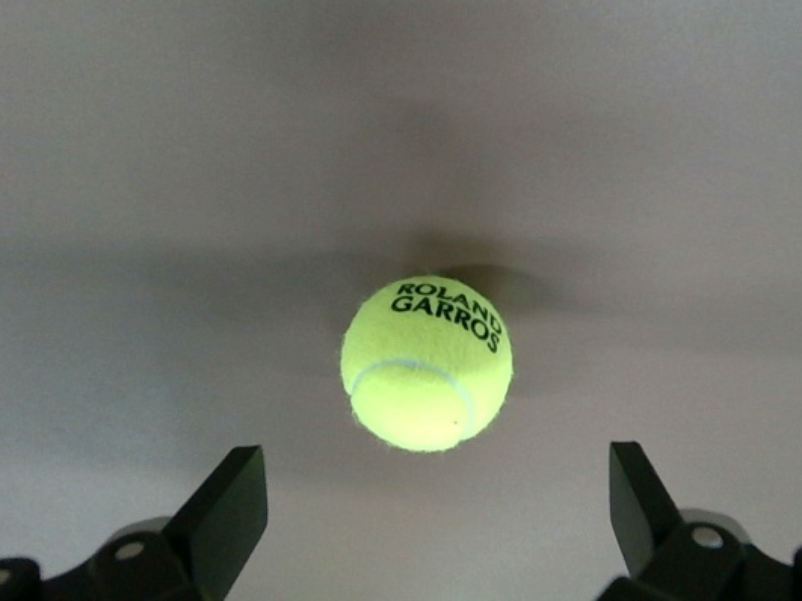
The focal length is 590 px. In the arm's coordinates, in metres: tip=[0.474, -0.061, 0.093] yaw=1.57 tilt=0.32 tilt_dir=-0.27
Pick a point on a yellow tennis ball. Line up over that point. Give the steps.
Yellow tennis ball: pixel (428, 352)
Spot straight below the gripper: (454, 361)
Offset right in the picture ≈ -0.009 m
Offset up in the picture ≈ 0.003 m
Picture right, in the arm's axes = (cos(yaw), sin(yaw)) = (cos(1.57), sin(1.57)) = (0.001, 1.000)
Picture up, in the arm's axes = (-sin(yaw), cos(yaw)) = (-1.000, 0.001)
Move = offset right * picture right + offset up * picture up = -0.009 * (0.001, 1.000) + 0.003 * (-1.000, 0.001) = (-0.003, -0.009) m
Target = tip + move = (0.474, -0.061) + (-0.003, -0.009) = (0.471, -0.070) m
Distance to move = sqrt((-0.003)^2 + (-0.009)^2) = 0.009 m
Lined up to begin with (within 0.02 m)? 0.009 < 0.02, so yes
